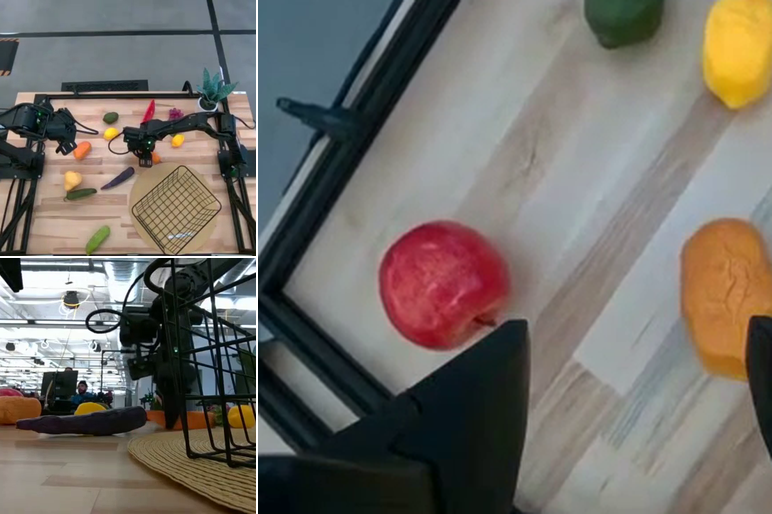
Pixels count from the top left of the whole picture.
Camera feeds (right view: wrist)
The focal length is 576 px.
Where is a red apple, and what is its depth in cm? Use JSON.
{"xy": [442, 282], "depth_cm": 34.4}
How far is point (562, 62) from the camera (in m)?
0.409
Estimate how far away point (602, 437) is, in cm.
37.5
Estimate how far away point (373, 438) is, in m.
0.063
